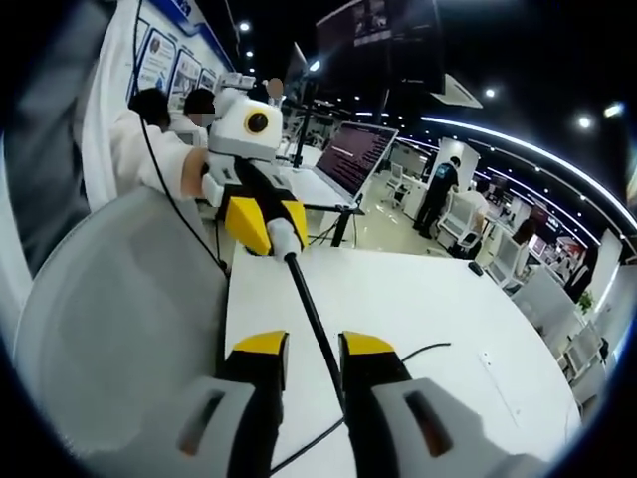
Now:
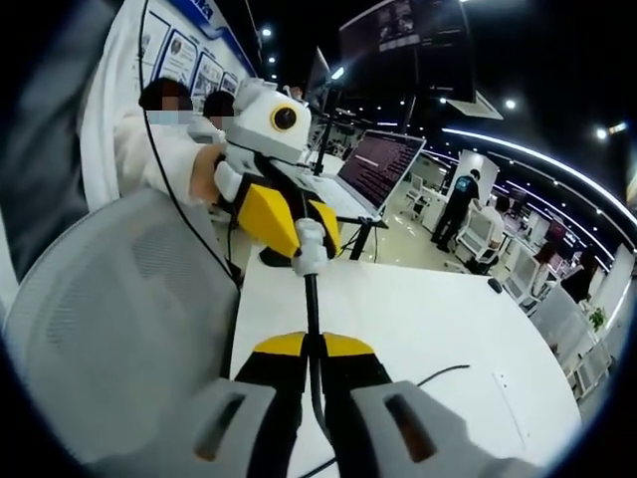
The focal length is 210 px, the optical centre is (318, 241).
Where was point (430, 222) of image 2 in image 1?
[411, 210]
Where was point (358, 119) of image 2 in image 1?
[337, 110]
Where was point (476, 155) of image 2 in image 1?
[456, 143]
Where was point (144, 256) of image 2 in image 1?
[141, 251]
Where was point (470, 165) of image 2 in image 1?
[450, 153]
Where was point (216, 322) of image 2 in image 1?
[208, 310]
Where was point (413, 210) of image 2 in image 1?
[394, 198]
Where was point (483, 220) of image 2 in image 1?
[464, 205]
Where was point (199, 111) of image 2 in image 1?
[178, 108]
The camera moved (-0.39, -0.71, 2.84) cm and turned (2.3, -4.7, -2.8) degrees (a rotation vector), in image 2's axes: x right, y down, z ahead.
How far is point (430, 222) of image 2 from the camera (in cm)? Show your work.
Match in image 1: (411, 210)
Lens distortion: too large to triangulate
Depth ≈ 372.7 cm
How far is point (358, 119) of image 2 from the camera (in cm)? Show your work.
Match in image 1: (337, 110)
Lens distortion: too large to triangulate
Depth ≈ 444.3 cm
